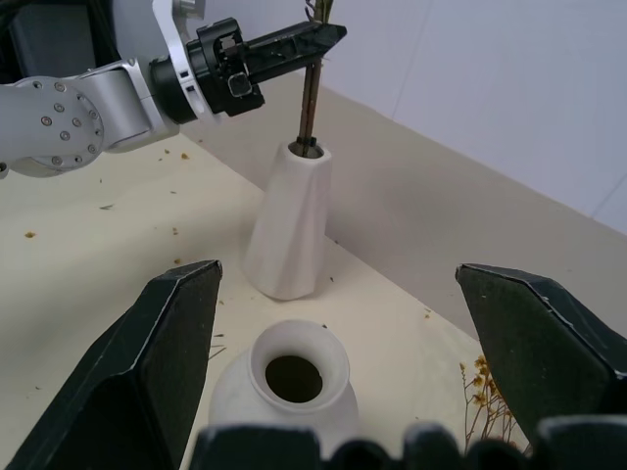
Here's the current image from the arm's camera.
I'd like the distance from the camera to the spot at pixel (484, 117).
about 25.4 inches
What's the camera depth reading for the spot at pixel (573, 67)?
about 21.3 inches
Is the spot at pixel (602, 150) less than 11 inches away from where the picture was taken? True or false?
false
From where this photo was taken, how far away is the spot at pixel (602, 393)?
about 2.3 inches
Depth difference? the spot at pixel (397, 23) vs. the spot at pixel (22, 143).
about 18.3 inches
